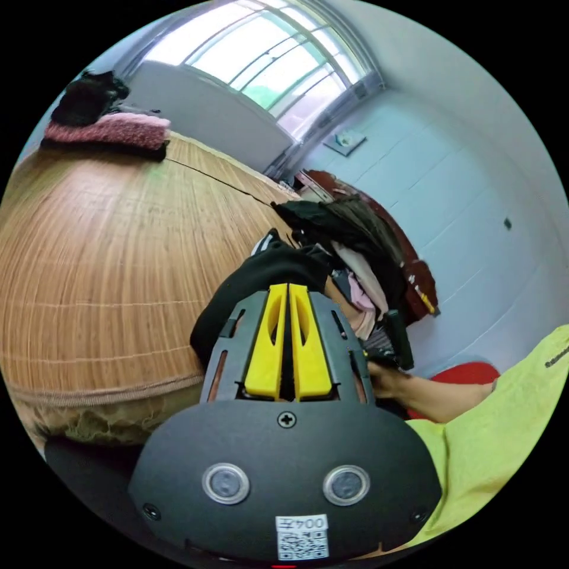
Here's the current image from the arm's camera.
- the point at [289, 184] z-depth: 227.0cm
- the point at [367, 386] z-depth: 6.1cm
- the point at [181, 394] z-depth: 15.9cm
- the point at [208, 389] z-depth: 5.9cm
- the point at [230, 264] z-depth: 37.3cm
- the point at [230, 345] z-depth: 7.6cm
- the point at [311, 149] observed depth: 221.3cm
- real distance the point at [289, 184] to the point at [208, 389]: 276.2cm
